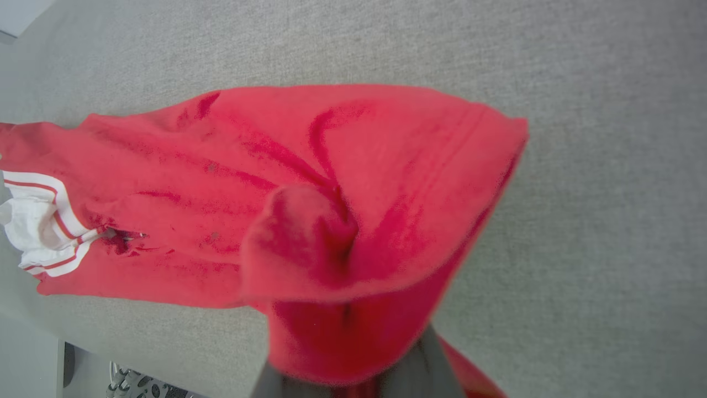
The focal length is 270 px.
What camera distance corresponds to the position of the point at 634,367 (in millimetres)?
100

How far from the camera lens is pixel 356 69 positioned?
0.493ft

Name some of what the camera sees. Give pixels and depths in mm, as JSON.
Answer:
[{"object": "red cloth", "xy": [331, 182], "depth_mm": 135}]

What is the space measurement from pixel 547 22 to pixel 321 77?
11.5cm

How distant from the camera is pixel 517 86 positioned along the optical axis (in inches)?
4.84

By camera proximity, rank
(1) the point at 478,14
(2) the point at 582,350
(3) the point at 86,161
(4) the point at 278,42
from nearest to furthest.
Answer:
1. (2) the point at 582,350
2. (1) the point at 478,14
3. (4) the point at 278,42
4. (3) the point at 86,161

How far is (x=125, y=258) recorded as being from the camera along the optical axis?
0.20m

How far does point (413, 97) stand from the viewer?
12.9 cm

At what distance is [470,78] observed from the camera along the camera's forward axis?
13.0 centimetres

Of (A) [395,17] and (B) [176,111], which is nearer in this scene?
(A) [395,17]

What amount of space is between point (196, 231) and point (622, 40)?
237mm

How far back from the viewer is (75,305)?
0.25m

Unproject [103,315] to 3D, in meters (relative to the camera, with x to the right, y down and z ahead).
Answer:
(-0.228, 0.112, 0.236)

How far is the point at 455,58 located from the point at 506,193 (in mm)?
70

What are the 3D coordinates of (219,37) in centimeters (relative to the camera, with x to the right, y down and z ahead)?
(-9.5, -11.2, 19.0)

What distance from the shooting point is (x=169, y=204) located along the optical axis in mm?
173

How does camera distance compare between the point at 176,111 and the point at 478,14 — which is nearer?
the point at 478,14

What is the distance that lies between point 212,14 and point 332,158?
0.530 ft
